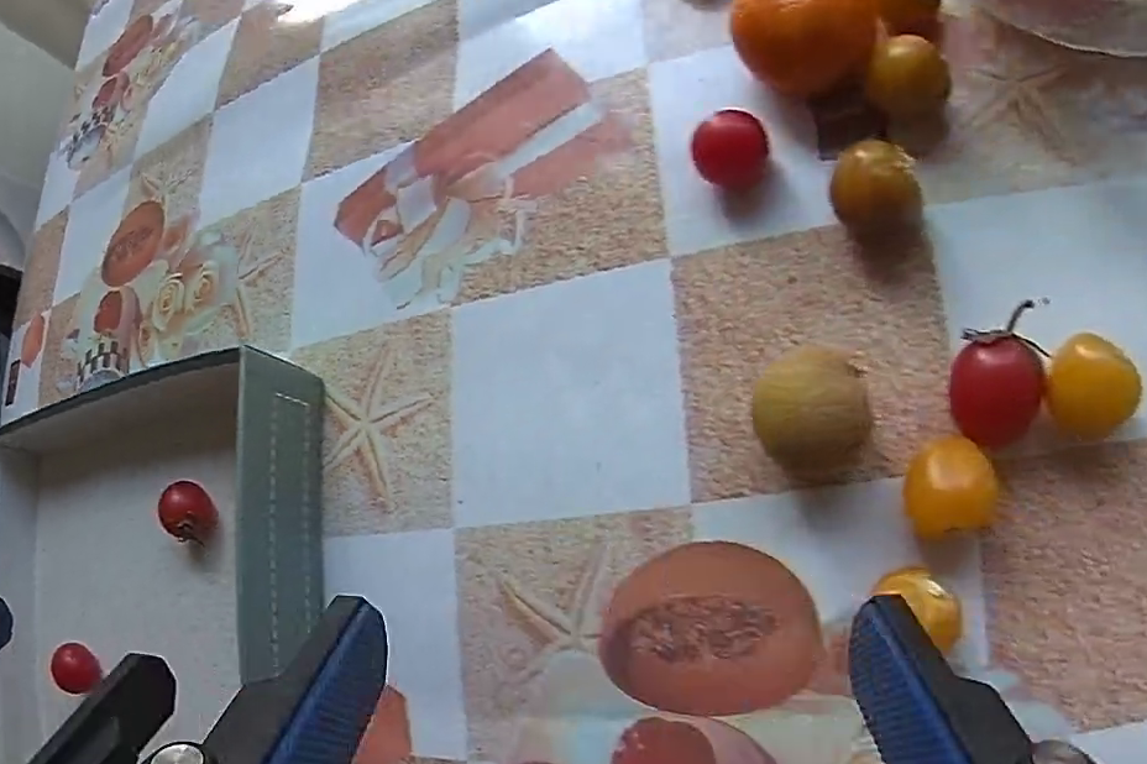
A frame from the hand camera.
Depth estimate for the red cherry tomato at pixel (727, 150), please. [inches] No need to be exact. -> about 7 inches
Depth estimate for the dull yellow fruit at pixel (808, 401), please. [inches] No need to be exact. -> about 6 inches
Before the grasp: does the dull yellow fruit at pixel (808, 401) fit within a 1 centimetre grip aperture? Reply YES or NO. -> NO
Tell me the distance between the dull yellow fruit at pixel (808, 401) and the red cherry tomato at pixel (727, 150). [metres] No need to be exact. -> about 0.07 metres
